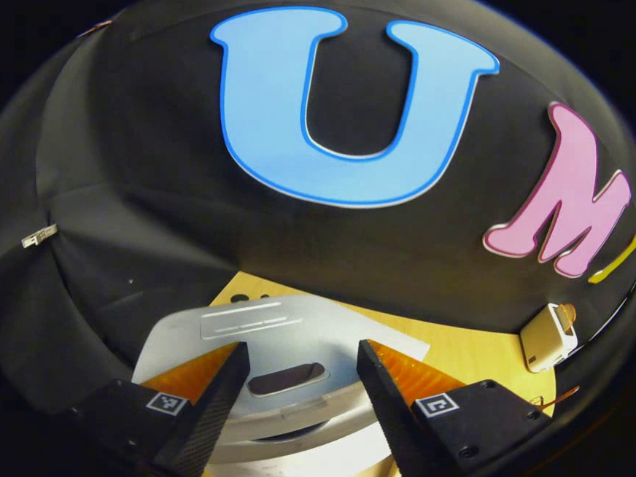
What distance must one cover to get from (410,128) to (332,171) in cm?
11.4

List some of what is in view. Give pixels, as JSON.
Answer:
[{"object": "rice cooker", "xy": [277, 367]}]

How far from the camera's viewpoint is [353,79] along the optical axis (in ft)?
0.647

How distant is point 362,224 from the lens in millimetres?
336

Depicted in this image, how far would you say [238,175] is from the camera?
316 millimetres

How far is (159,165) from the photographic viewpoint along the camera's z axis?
324mm

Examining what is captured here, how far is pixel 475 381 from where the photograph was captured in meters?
0.372

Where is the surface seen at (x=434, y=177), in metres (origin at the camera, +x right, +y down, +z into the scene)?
(0.144, -0.086, 0.256)

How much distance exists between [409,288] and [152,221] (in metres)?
0.582

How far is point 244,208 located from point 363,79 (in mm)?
278

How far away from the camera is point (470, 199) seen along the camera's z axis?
0.859 ft

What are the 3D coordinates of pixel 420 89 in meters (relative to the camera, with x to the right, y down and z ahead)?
(0.112, -0.183, 0.186)

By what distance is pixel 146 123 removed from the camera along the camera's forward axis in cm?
26.5

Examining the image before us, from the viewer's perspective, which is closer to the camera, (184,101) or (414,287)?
(184,101)

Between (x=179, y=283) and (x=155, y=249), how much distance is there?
149mm

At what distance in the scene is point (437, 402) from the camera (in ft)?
0.198

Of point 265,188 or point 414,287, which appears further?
point 414,287
